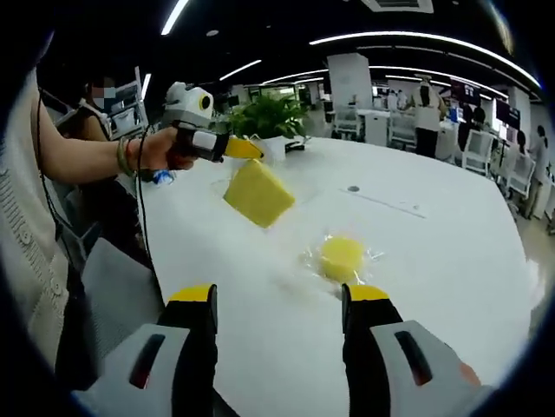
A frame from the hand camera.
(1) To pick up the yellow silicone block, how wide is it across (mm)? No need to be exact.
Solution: Something like 88 millimetres.
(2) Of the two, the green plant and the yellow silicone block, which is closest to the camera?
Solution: It looks like the yellow silicone block is nearer.
